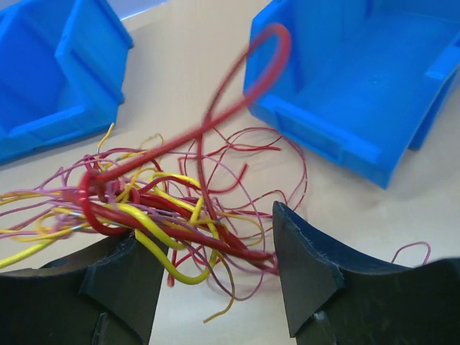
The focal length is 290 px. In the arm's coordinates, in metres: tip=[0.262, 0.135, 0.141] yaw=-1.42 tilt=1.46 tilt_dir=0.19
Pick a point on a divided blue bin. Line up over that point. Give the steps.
Divided blue bin: pixel (368, 80)
Going straight down, the gripper lands at: (271, 266)
Offset right in the image ≈ 0.124 m
Offset up in the image ≈ 0.185 m
Image right, in the arm's axes = (cos(yaw), sin(yaw)) = (cos(-1.42), sin(-1.42)) = (0.150, -0.989)
Image up, in the arm's axes = (-sin(yaw), cos(yaw)) = (0.989, 0.150)
Move = offset right × image right + offset up × image up = 0.124 × (0.150, -0.989) + 0.185 × (0.989, 0.150) = (0.202, -0.095) m
Target = tip + move = (0.262, 0.135) + (0.202, -0.095) = (0.464, 0.040) m
Length of the move = √(0.202² + (-0.095)²) = 0.223 m
Already lined up (within 0.02 m)? 0.223 ≥ 0.02, so no
